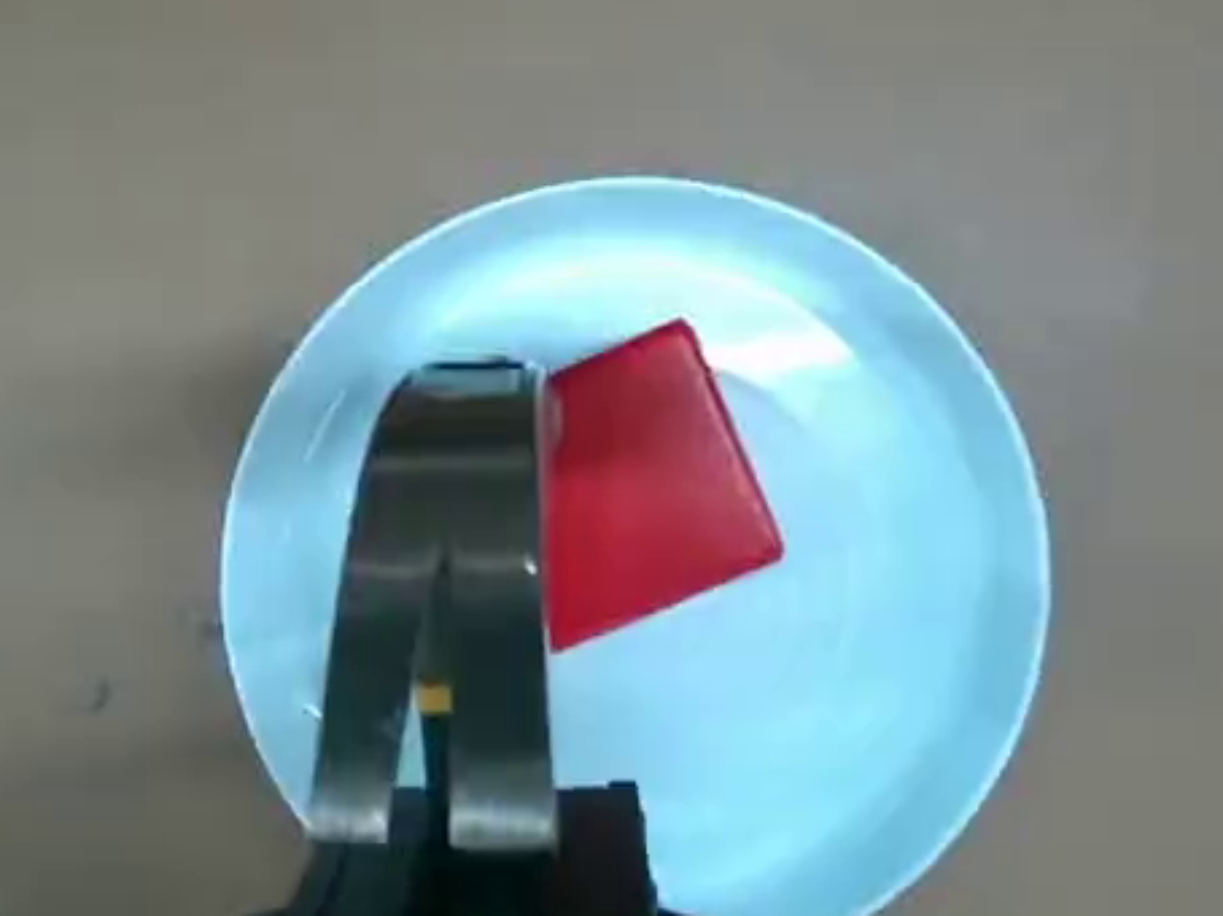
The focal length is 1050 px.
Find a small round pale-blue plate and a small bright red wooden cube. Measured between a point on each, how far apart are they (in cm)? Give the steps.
Small round pale-blue plate: at (876, 658), depth ≈ 24.8 cm
Small bright red wooden cube: at (650, 486), depth ≈ 19.7 cm
Difference across the image ≈ 7.1 cm
Depth difference = 24.8 − 19.7 = 5.1 cm
Total distance = √(difference across the image² + depth difference²) = √(7.1² + 5.1²) = 8.7 cm
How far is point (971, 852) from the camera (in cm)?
25.7
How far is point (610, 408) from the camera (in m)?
0.196
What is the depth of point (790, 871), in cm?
25.0
